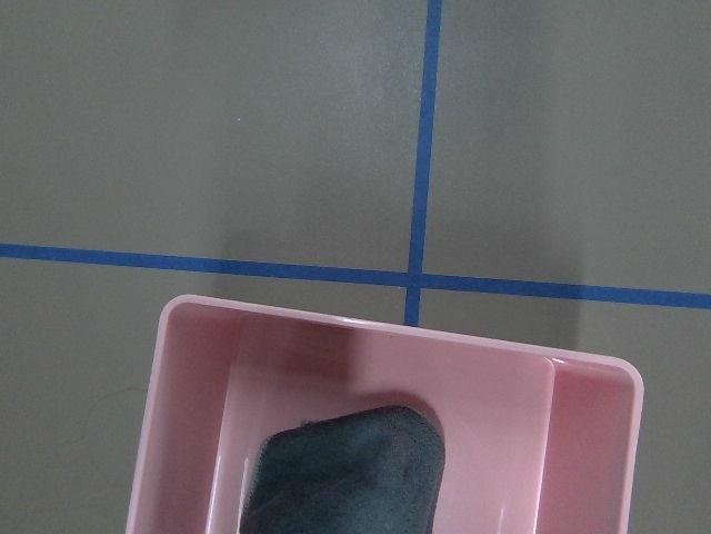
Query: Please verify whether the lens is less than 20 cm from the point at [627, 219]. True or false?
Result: False.
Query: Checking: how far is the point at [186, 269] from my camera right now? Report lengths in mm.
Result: 378 mm.
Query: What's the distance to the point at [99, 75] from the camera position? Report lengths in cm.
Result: 39.3 cm.
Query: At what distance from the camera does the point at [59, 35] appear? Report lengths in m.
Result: 0.398 m.
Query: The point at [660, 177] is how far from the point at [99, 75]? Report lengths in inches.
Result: 16.4 in.
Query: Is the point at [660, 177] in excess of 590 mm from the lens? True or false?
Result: False.
